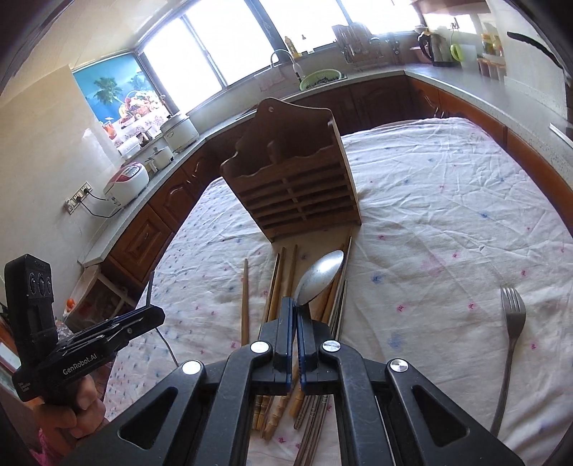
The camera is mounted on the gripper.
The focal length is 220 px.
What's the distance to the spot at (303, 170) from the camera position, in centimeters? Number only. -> 24.1
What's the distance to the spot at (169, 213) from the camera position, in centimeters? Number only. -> 113.0
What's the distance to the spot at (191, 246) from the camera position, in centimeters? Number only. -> 44.2
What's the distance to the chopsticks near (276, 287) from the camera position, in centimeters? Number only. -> 27.0
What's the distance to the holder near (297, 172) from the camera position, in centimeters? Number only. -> 24.3
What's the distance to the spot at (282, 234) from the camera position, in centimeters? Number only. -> 33.7
